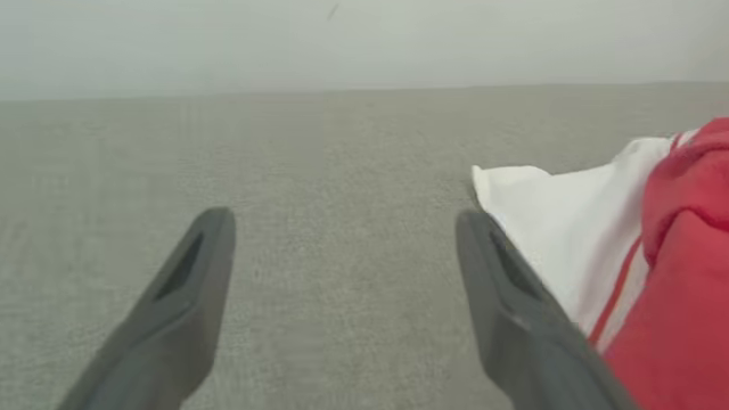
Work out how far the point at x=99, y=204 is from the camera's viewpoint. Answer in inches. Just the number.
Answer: 10.5
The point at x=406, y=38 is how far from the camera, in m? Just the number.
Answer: 0.600
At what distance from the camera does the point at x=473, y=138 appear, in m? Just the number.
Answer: 0.376
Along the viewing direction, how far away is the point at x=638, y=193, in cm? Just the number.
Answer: 28.0
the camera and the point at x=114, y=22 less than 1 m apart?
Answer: yes
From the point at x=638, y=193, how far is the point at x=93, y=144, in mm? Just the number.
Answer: 290
